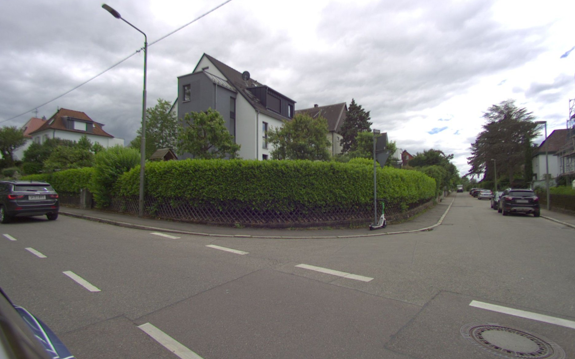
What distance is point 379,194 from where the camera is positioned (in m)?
13.3

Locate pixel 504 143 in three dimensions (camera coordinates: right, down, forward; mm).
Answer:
(42173, -6817, 59755)

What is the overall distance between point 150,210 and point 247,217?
15.9 ft

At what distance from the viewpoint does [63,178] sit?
19691 mm

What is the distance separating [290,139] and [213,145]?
4.10 metres

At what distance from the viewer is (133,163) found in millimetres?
15446

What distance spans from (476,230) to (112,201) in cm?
1679

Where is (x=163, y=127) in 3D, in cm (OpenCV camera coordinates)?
(-1098, -451, 2699)

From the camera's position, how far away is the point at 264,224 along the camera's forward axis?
11.0 meters

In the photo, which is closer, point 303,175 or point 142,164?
point 303,175

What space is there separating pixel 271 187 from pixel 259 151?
1591cm

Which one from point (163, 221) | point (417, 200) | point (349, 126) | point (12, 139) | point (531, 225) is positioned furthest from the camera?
point (12, 139)

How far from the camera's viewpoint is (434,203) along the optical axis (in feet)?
94.9

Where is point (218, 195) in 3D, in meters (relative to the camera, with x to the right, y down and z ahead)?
(-2.54, 0.58, 11.18)

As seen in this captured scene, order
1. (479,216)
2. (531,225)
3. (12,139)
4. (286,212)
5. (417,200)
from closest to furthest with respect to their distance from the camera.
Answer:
1. (286,212)
2. (531,225)
3. (417,200)
4. (479,216)
5. (12,139)

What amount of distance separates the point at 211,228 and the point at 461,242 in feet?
26.6

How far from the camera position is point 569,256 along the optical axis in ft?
24.8

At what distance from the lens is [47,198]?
12.1 metres

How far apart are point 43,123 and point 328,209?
2738 inches

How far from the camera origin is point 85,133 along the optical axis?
50.4 metres

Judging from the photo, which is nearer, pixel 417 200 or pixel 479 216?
pixel 417 200

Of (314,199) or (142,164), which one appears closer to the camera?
(314,199)

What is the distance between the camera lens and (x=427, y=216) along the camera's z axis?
1967 centimetres
